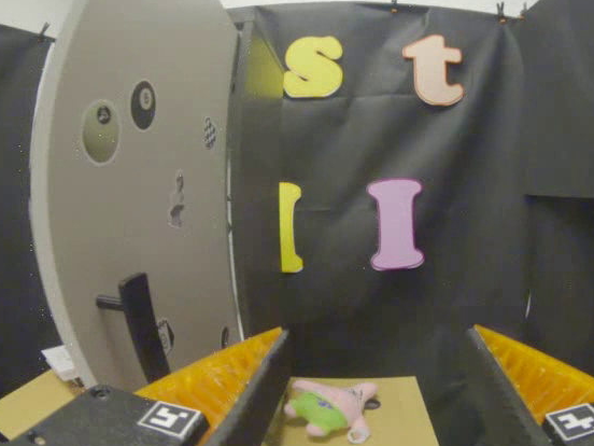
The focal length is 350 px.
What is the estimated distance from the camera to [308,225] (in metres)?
1.075

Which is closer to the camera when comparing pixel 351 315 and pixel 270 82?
pixel 270 82

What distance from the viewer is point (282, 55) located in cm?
101.0

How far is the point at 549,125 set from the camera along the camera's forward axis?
726 millimetres

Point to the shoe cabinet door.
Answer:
[133, 162]

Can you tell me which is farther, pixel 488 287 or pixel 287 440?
pixel 488 287

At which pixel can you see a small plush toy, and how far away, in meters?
[329, 408], 0.664 meters

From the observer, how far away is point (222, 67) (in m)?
0.457

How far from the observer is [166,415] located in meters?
0.078

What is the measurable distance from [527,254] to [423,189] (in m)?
0.416

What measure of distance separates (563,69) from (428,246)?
0.720 m

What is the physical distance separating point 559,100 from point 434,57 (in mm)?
418

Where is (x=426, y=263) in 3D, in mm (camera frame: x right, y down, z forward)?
(389, 146, 999)

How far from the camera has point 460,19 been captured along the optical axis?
84.8cm

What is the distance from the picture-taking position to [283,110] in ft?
3.407

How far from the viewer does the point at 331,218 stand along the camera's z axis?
1052 mm

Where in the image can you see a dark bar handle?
(141,325)

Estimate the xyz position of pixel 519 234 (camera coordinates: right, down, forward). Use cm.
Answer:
(66.7, 5.1, 89.8)

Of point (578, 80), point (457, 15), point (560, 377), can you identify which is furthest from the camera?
point (457, 15)

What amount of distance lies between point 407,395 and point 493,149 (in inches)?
34.44
